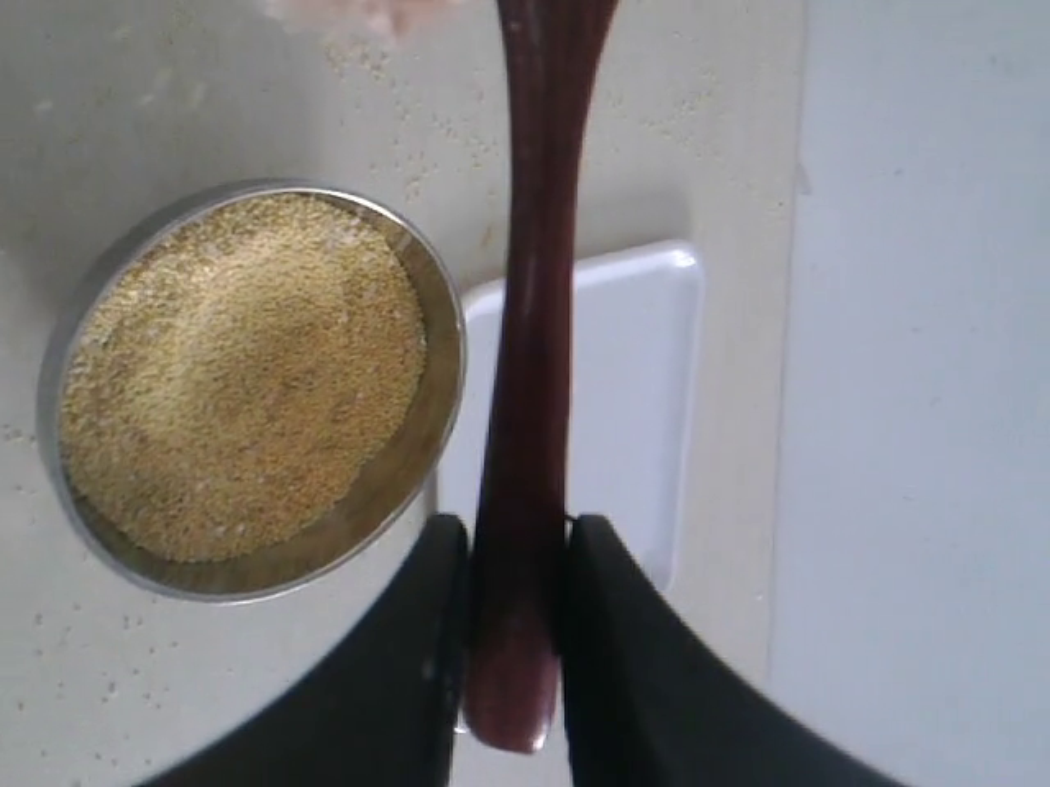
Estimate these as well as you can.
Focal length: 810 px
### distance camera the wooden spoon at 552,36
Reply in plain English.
Around 10.7 cm.

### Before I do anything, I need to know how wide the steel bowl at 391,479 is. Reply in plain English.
About 13.6 cm.

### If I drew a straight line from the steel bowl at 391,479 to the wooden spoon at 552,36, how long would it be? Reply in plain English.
~22.8 cm

